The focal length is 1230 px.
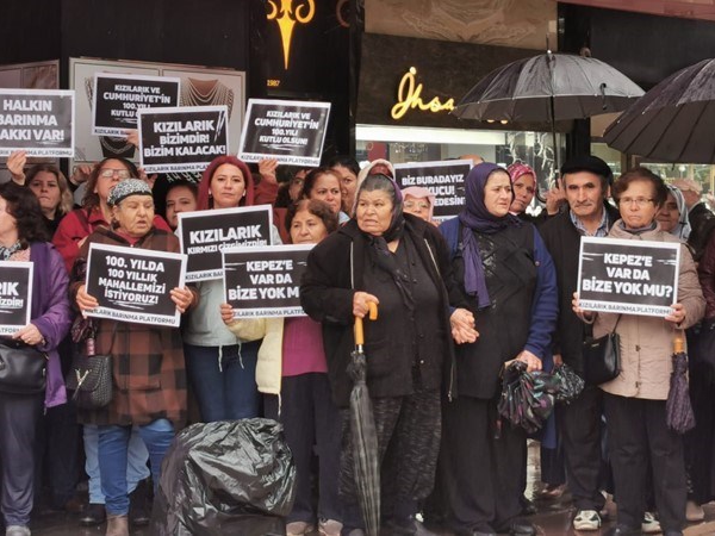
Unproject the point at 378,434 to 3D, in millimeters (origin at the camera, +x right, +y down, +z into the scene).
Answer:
(108, 864, 6386)

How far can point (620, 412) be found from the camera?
677cm

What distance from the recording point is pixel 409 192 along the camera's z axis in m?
7.35

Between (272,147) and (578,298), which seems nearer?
(578,298)

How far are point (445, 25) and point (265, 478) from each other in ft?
24.0

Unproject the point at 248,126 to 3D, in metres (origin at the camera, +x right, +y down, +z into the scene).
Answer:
(-0.69, -0.90, 7.83)

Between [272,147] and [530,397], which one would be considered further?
[272,147]

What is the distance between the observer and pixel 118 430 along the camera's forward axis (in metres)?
6.77

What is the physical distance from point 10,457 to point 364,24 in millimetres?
5503

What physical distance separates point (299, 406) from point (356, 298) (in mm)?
927

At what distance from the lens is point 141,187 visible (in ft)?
22.0

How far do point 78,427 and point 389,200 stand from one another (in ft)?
8.05

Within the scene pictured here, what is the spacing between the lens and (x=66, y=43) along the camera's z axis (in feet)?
30.0

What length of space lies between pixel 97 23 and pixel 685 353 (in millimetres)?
5148

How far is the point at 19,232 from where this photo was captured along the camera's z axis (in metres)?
6.68

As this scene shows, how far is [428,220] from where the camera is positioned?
7.37m

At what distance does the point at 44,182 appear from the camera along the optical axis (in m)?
7.60

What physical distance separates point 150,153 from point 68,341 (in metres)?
1.33

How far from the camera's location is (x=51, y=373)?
665 centimetres

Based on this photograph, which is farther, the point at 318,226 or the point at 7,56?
the point at 7,56

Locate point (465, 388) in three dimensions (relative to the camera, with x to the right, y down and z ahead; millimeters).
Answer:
(592, 664, 6729)
